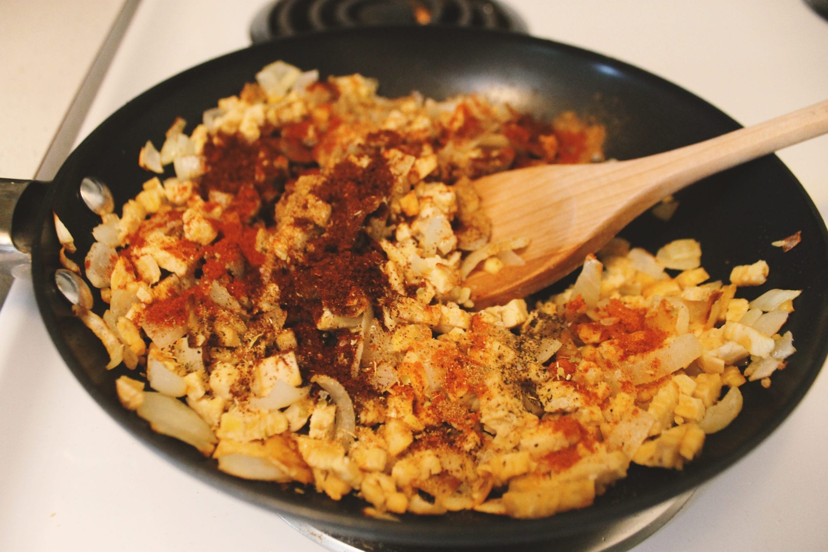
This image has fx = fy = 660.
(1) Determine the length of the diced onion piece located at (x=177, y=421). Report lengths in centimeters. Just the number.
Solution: 2.5
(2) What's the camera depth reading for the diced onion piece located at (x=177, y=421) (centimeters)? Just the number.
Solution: 20.0
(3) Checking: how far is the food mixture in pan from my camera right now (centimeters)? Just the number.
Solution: 24.5
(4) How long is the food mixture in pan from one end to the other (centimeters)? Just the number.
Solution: 25.8
